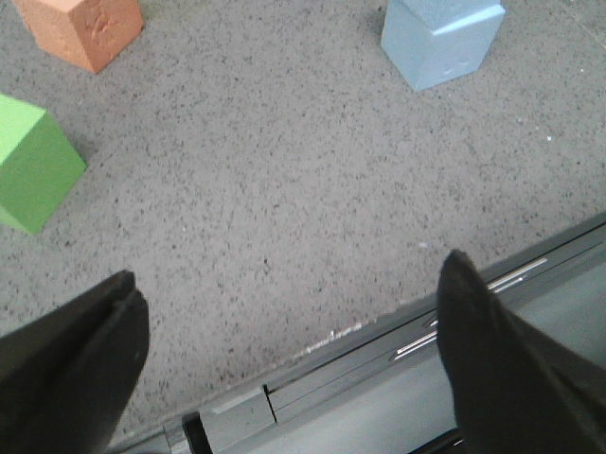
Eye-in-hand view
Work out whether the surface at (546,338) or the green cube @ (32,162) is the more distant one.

The green cube @ (32,162) is farther.

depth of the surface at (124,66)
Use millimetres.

About 377 mm from the camera.

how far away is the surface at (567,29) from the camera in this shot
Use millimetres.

The camera is 407 mm from the surface at (567,29).

